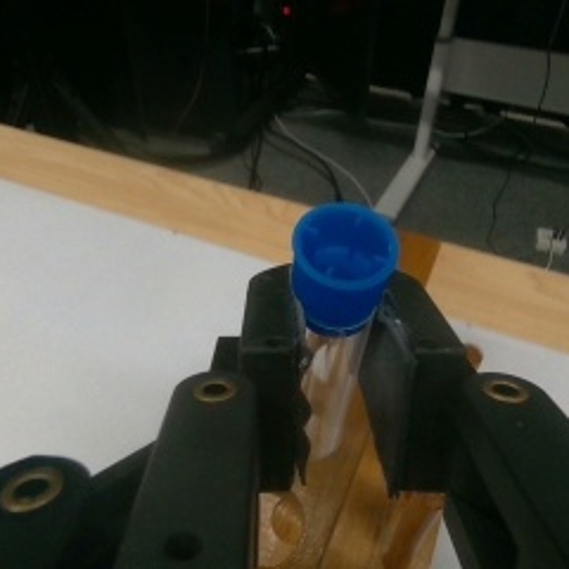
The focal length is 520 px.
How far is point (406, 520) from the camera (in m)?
0.198
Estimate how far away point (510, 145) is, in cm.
175.3
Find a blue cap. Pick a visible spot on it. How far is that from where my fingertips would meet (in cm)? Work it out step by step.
Where the fingertips would meet: at (319, 314), depth ≈ 11.2 cm
Blue cap: at (344, 235), depth ≈ 7.0 cm
Forward = object depth - fingertip depth = 7.0 - 11.2 = -4.2 cm
Right of the fingertips ≈ 0.0 cm
Down from the fingertips ≈ -1.3 cm
Straight-line distance = √(forward² + right² + down²) = √((-4.2)² + 0.0² + (-1.3)²) = 4.4 cm
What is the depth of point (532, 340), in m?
0.315
